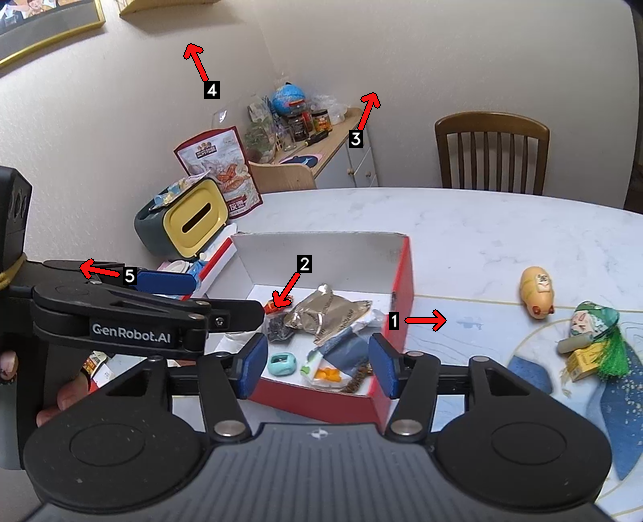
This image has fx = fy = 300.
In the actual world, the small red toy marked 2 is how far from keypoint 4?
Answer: around 0.863 m
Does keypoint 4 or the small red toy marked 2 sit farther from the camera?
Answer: keypoint 4
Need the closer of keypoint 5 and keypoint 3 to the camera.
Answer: keypoint 5
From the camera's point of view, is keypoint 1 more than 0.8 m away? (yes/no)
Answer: no
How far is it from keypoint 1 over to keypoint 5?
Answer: around 0.395 m
